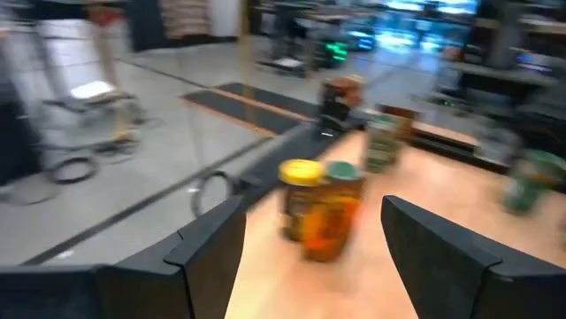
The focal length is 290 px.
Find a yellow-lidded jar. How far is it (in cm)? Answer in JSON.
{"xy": [302, 172], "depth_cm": 35.3}
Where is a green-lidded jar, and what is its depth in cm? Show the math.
Position in the image: (537, 172)
Edge pixels: (518, 211), (547, 152)
Size in pixels = √((547 - 518)² + (211 - 152)²) = 66 px
True size ≈ 10.4 cm
Depth = focal length · true size / size in pixels = 290 · 10.4 / 66 = 45.7 cm
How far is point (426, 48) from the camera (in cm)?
439.2
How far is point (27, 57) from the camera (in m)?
2.40
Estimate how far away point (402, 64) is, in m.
4.88
